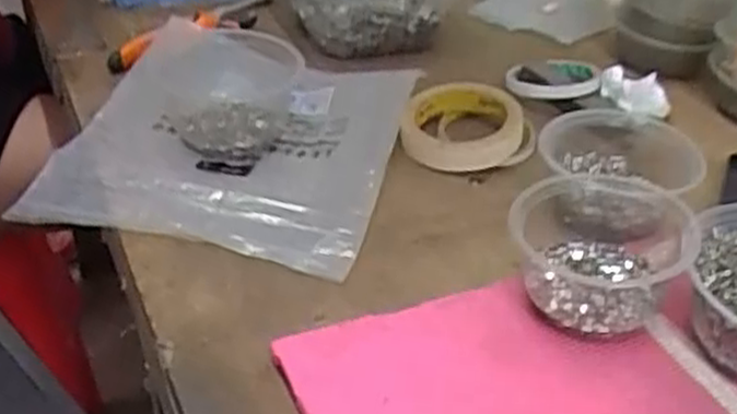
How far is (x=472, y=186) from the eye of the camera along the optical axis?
0.659 metres

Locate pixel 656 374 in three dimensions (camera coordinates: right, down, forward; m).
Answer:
(0.168, 0.097, 0.484)

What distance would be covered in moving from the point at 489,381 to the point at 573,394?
0.048 metres

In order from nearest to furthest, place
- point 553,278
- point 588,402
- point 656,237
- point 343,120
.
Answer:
point 588,402, point 553,278, point 656,237, point 343,120

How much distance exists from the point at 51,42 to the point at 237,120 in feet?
0.799

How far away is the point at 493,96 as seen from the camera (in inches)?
27.24

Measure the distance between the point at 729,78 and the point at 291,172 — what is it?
405 mm

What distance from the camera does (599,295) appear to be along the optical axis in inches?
19.74

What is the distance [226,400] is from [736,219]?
0.327m

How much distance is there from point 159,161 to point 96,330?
80.8 cm

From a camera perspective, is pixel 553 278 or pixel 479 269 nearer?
pixel 553 278

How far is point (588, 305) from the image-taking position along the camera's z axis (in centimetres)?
50.1

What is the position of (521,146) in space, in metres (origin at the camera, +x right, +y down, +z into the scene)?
(0.122, -0.048, 0.681)

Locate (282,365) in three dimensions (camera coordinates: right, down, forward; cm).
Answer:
(-4.8, 9.0, 49.2)

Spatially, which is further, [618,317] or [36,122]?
[36,122]

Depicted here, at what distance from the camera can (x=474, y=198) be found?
64.3 cm

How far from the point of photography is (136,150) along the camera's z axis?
0.655 metres

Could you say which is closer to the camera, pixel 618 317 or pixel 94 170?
pixel 618 317

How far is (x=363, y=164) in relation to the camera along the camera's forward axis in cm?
65.1

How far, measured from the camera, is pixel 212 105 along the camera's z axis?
710 millimetres

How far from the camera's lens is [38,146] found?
98.7 centimetres

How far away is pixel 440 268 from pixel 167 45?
356mm

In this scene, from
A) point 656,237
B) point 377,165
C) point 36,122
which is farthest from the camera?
point 36,122
